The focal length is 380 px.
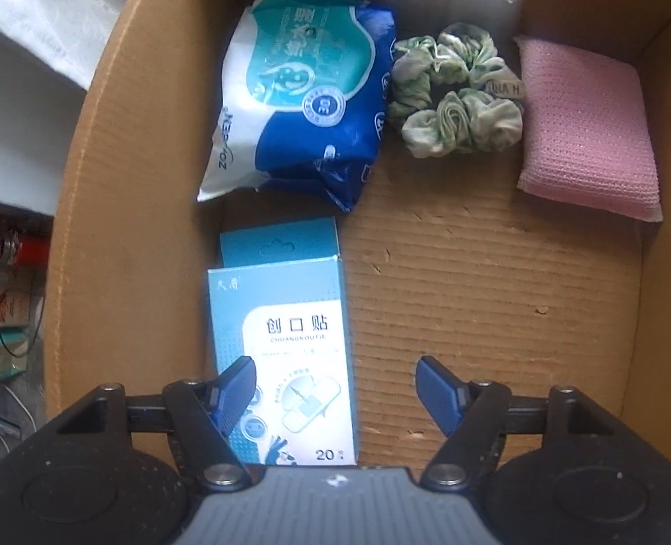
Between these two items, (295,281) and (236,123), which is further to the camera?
(295,281)

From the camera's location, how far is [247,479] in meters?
0.059

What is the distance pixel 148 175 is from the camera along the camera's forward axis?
150 mm

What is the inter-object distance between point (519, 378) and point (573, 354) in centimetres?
3.6

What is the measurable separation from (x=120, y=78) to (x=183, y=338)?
135 mm

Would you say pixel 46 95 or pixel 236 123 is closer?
pixel 236 123

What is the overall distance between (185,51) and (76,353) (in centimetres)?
14.8

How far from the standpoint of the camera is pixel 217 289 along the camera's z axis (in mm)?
188

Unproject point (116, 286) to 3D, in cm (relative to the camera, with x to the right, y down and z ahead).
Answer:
(-9.1, 0.6, 13.9)

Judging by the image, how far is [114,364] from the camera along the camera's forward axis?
0.455ft

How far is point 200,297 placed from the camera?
20.5cm

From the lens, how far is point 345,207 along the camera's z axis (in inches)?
7.50

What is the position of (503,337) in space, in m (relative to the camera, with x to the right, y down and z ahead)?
(0.095, 0.037, 0.198)

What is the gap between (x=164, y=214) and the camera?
16.6cm

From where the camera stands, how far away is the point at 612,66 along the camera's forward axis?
158 mm

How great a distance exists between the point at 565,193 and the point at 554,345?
0.086 m

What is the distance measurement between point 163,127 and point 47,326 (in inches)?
3.97

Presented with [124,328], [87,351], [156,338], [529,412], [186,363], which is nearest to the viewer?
[529,412]

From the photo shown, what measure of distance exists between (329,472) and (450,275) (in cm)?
16.2

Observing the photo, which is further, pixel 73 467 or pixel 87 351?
pixel 87 351

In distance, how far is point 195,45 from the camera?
0.161 metres

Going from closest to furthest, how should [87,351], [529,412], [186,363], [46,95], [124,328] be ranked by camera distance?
[529,412] < [87,351] < [124,328] < [186,363] < [46,95]

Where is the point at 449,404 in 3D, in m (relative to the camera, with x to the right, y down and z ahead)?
(0.035, 0.040, 0.107)
